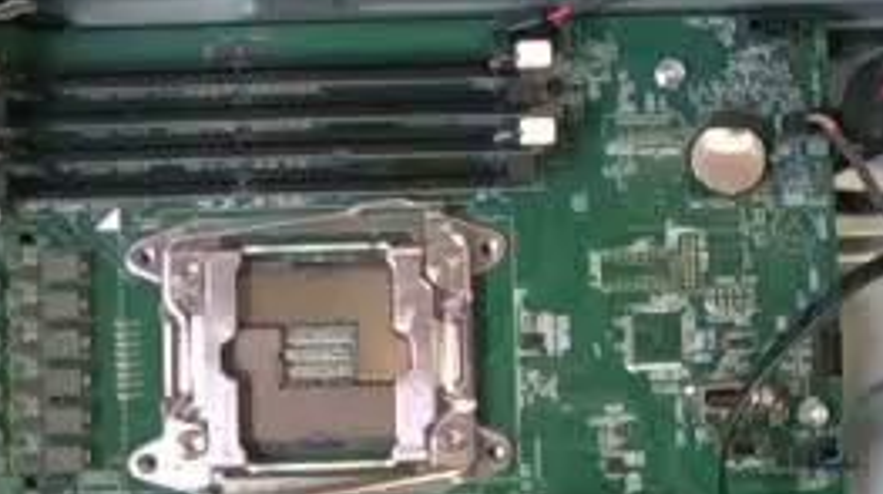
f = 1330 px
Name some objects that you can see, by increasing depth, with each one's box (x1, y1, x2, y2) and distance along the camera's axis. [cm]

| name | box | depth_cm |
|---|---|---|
| black memory slot | [7, 151, 537, 202] | 35.9 |
| black memory slot | [7, 60, 544, 111] | 36.0 |
| black memory slot | [7, 124, 517, 175] | 36.0 |
| black memory slot | [7, 97, 517, 141] | 36.0 |

